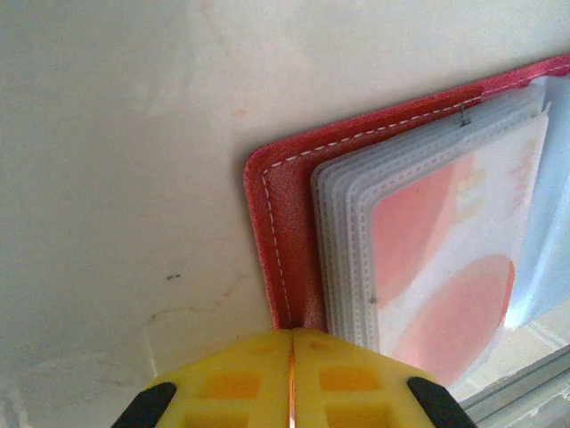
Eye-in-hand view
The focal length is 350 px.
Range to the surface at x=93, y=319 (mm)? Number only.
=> 65
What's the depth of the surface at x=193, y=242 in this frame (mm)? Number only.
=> 67
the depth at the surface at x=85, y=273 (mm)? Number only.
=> 60
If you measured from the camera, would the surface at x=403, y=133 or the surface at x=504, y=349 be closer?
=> surface at x=403, y=133
